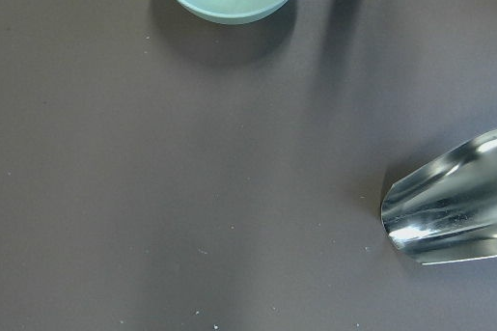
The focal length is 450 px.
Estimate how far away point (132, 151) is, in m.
0.397
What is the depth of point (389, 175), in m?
0.387
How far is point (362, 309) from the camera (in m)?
0.373
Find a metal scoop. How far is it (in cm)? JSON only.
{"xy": [478, 204], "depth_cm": 35.7}
